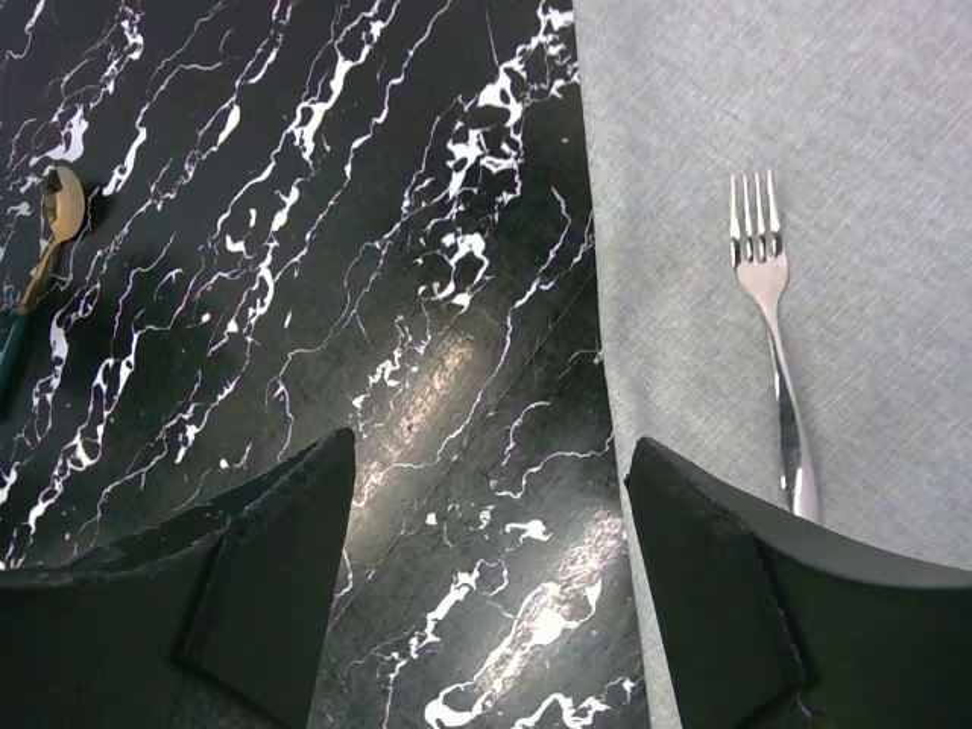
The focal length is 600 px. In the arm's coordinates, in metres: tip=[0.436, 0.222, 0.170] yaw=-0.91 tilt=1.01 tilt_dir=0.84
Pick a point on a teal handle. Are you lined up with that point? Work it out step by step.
Teal handle: at (15, 319)
Going straight down, the gripper lands at: (572, 442)
Offset right in the image ≈ -0.376 m
Offset up in the image ≈ 0.083 m
Image right, in the arm's axes = (cos(yaw), sin(yaw)) = (cos(-0.91), sin(-0.91)) = (0.614, -0.790)
Image up, in the arm's axes = (-sin(yaw), cos(yaw)) = (0.790, 0.614)
Move = offset right × image right + offset up × image up = -0.376 × (0.614, -0.790) + 0.083 × (0.790, 0.614) = (-0.165, 0.348) m
Target = tip + move = (0.436, 0.222) + (-0.165, 0.348) = (0.271, 0.570) m
Distance to move = √((-0.165)² + 0.348²) = 0.385 m
Lined up (within 0.02 m)? 0.385 ≥ 0.02, so no
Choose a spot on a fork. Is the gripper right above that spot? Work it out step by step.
Fork: at (761, 266)
Going straight down, the gripper lands at: (572, 442)
Offset right in the image ≈ 0.092 m
Offset up in the image ≈ 0.082 m
Image right, in the arm's axes = (cos(yaw), sin(yaw)) = (cos(-0.91), sin(-0.91)) = (0.614, -0.790)
Image up, in the arm's axes = (-sin(yaw), cos(yaw)) = (0.790, 0.614)
Move = offset right × image right + offset up × image up = 0.092 × (0.614, -0.790) + 0.082 × (0.790, 0.614) = (0.121, -0.022) m
Target = tip + move = (0.436, 0.222) + (0.121, -0.022) = (0.557, 0.200) m
Distance to move = √(0.121² + (-0.022)²) = 0.123 m
Lined up (within 0.02 m)? 0.123 ≥ 0.02, so no
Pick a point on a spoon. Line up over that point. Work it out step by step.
Spoon: at (63, 186)
Going straight down, the gripper lands at: (572, 442)
Offset right in the image ≈ -0.322 m
Offset up in the image ≈ 0.164 m
Image right, in the arm's axes = (cos(yaw), sin(yaw)) = (cos(-0.91), sin(-0.91)) = (0.614, -0.790)
Image up, in the arm's axes = (-sin(yaw), cos(yaw)) = (0.790, 0.614)
Move = offset right × image right + offset up × image up = -0.322 × (0.614, -0.790) + 0.164 × (0.790, 0.614) = (-0.068, 0.355) m
Target = tip + move = (0.436, 0.222) + (-0.068, 0.355) = (0.368, 0.577) m
Distance to move = √((-0.068)² + 0.355²) = 0.361 m
Lined up before the move (within 0.02 m)? 0.361 ≥ 0.02, so no
